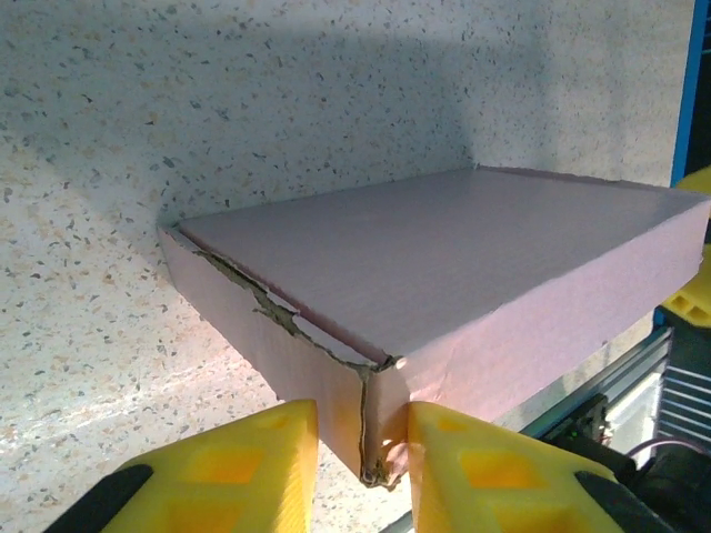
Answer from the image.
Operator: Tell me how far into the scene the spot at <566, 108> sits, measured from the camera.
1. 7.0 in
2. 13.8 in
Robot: 2.
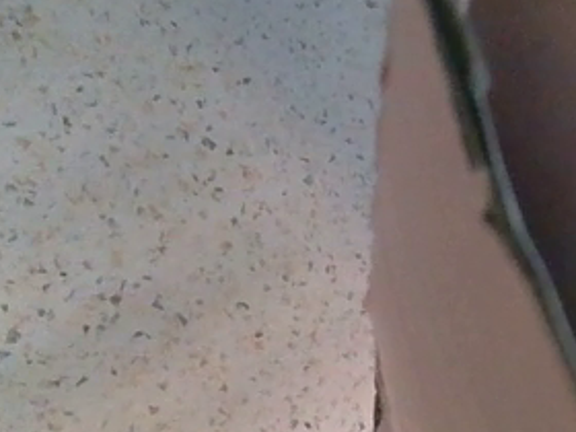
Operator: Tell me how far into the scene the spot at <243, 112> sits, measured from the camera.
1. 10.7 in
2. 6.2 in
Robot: 1.
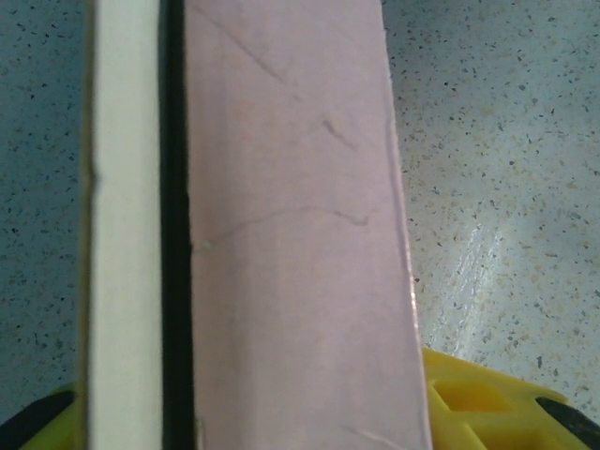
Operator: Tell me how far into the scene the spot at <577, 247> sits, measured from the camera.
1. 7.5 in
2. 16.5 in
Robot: 1.
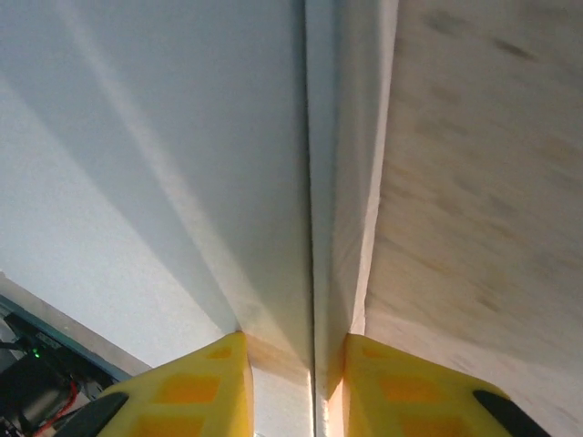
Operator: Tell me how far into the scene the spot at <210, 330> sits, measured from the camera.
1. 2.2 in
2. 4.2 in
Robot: 2.
